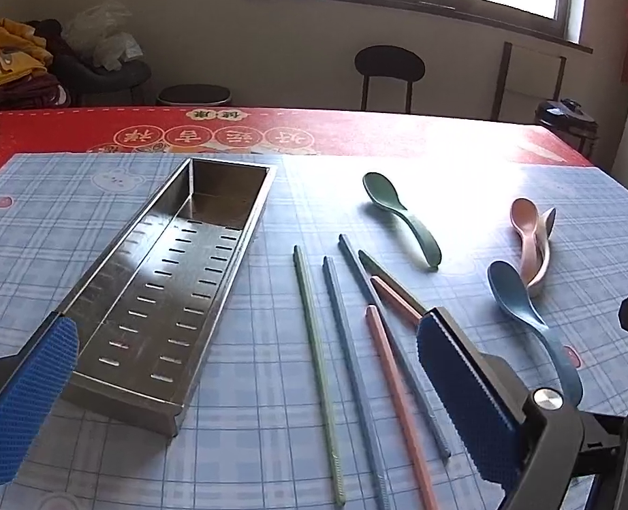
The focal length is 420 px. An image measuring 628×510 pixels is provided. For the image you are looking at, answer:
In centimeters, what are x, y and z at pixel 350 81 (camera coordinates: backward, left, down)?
(-138.0, -14.2, -60.0)

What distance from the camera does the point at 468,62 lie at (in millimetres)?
1423

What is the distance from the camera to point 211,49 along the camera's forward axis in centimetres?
122.3

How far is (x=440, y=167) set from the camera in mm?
560

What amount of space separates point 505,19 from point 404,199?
1503 mm

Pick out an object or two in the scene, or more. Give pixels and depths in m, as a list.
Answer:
- chopsticks (355, 365): 0.270 m
- tray (173, 284): 0.310 m
- green spoon (404, 216): 0.403 m

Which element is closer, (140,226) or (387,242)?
(140,226)

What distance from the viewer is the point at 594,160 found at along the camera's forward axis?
1.774 metres

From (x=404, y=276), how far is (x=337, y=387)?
13.3 cm

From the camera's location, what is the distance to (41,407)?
7.9cm

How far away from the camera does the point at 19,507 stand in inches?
5.80

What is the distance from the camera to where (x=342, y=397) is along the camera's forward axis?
0.251 m

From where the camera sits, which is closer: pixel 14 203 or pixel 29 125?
pixel 14 203

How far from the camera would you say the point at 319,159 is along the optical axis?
0.534 meters

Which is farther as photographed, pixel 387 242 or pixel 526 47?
pixel 526 47

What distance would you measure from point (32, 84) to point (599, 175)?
1.155 metres

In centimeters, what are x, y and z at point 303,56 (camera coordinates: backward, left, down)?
(-130.0, 2.1, -66.1)

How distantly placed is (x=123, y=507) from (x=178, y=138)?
490 millimetres
